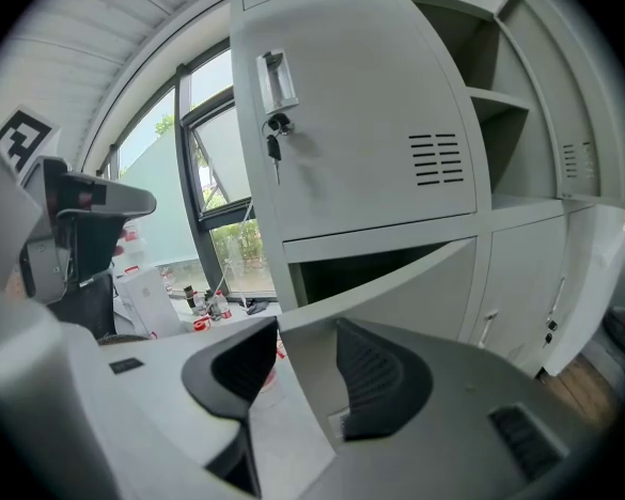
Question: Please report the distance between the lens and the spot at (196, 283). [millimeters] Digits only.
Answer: 1380

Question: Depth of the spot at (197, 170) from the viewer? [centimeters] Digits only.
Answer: 100.8

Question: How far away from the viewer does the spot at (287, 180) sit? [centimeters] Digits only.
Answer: 18.2

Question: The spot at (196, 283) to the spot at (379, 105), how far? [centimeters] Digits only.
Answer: 182.6

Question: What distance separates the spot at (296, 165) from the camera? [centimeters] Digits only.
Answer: 17.5

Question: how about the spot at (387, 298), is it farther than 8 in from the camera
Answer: No

